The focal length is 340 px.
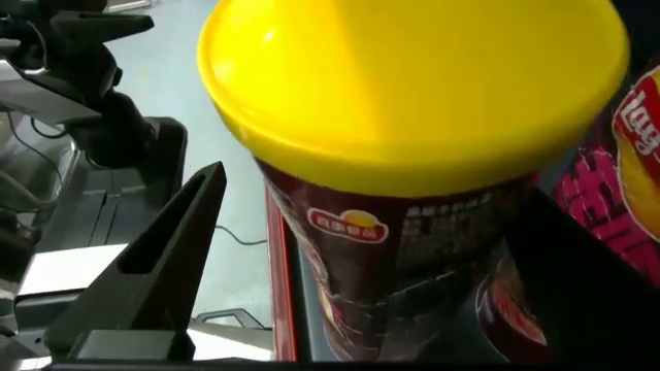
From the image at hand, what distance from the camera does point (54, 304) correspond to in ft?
1.184

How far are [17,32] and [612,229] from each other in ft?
1.527

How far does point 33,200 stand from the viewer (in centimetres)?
138.1

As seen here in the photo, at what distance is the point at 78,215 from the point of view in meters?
0.418

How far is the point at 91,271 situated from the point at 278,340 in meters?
0.258

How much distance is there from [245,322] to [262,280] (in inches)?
10.33

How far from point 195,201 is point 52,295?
0.385 meters

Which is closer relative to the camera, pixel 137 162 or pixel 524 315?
pixel 524 315

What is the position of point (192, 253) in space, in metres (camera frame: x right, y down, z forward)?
(-0.039, 0.020, 0.097)

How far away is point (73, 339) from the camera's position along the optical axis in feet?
0.208

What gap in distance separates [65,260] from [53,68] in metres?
0.210

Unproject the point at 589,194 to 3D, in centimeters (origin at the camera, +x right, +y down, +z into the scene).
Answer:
(9.9, 0.4, 12.6)

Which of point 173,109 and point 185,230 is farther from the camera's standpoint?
point 173,109

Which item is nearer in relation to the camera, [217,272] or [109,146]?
[109,146]

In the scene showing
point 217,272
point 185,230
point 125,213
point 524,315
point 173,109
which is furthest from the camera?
point 173,109

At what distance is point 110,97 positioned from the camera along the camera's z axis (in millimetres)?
403

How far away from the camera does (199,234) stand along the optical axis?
10.2 centimetres

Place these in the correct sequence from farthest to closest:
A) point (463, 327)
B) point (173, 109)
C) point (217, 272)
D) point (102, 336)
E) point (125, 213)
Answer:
point (173, 109)
point (217, 272)
point (125, 213)
point (463, 327)
point (102, 336)

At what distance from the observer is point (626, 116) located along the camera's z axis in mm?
106

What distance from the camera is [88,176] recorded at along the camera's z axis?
449 millimetres

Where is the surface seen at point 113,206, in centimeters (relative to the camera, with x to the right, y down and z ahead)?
(-27.0, 2.8, 42.4)

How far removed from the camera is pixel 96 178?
17.59 inches

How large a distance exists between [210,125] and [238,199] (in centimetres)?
46.6
